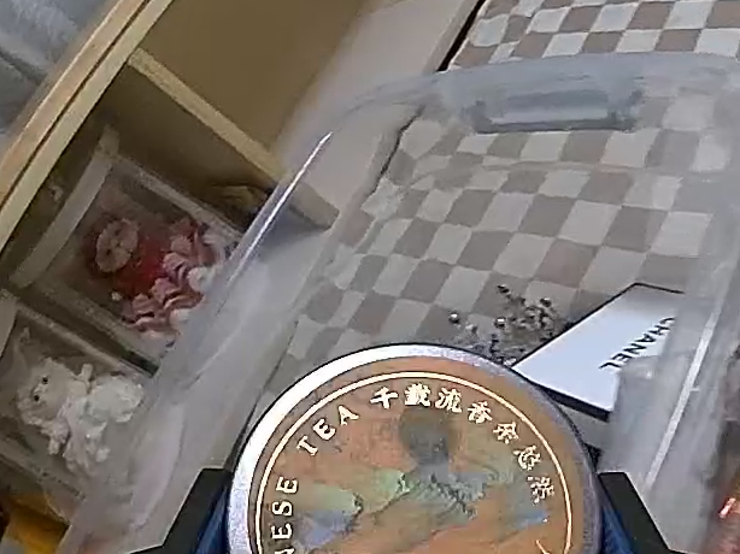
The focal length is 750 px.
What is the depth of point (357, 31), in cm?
92.7
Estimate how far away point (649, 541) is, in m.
0.10
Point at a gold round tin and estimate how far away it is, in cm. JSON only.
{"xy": [412, 500], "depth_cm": 10.5}
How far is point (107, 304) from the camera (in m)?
0.67
